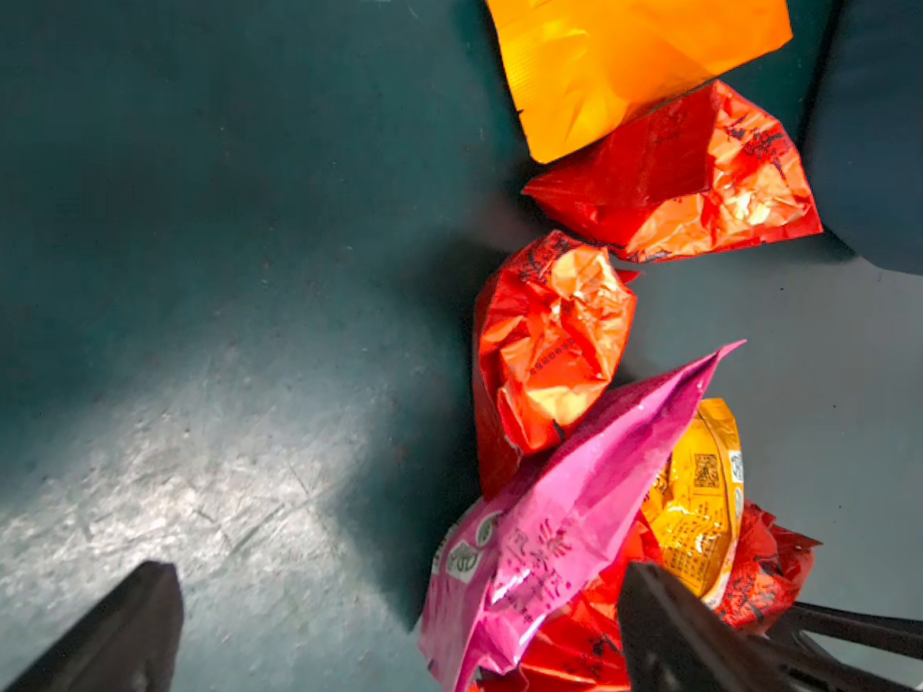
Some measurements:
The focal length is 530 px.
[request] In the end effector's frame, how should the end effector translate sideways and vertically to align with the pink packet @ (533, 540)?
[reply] It's 3.6 cm right and 3.6 cm down.
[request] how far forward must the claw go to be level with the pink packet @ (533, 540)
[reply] 4.3 cm.
